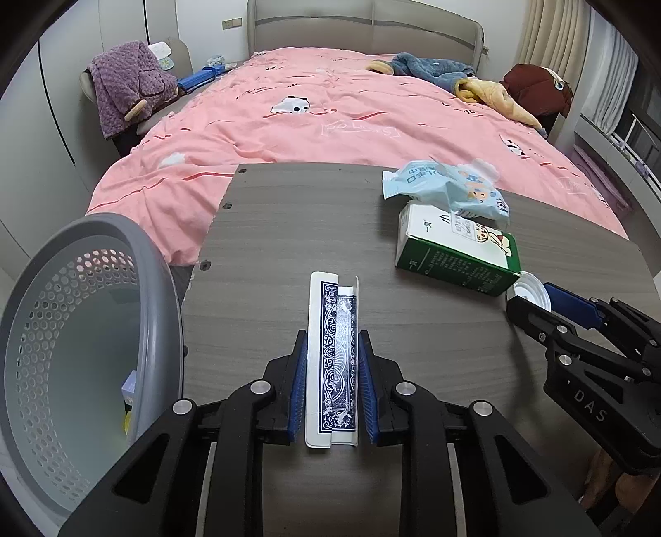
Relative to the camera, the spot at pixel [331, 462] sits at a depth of 0.098 m.
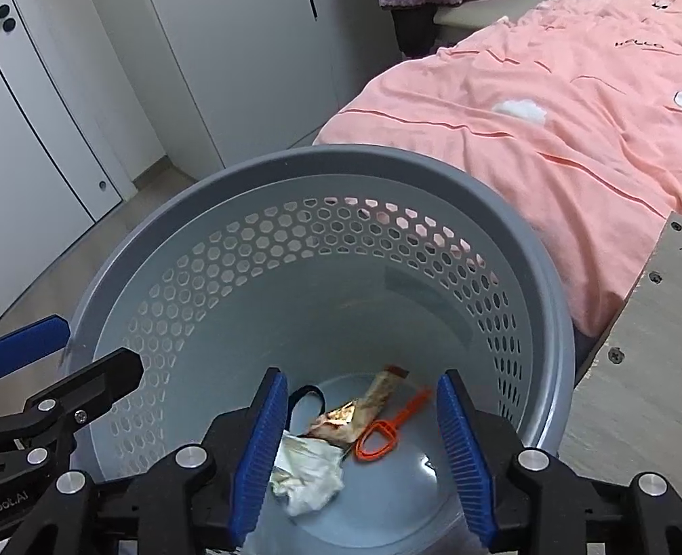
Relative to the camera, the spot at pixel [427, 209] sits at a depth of 0.247 m.
